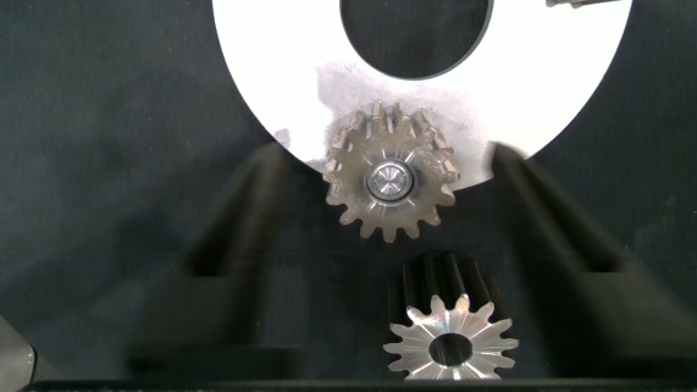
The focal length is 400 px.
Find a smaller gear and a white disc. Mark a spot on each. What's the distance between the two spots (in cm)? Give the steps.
Smaller gear: at (390, 181), depth ≈ 11.4 cm
White disc: at (271, 62), depth ≈ 14.1 cm
Offset across the image ≈ 5.7 cm
Depth offset = 14.1 - 11.4 = 2.7 cm
Total distance = sqrt(offset across the image^2 + depth offset^2) = sqrt(5.7^2 + 2.7^2) = 6.3 cm
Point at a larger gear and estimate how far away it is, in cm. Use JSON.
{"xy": [451, 346], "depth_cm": 15.0}
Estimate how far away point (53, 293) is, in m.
0.19
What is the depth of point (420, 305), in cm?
14.7
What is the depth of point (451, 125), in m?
0.14
